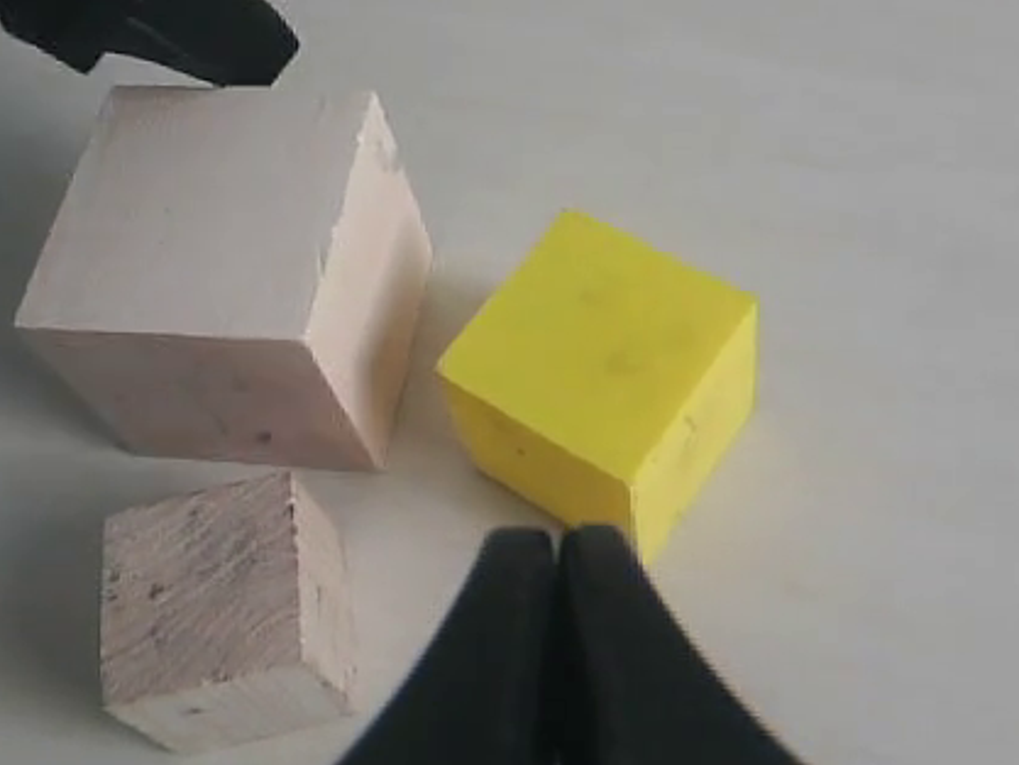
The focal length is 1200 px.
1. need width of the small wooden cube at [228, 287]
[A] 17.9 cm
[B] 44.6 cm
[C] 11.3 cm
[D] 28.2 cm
C
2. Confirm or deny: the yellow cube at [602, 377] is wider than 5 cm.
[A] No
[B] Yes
B
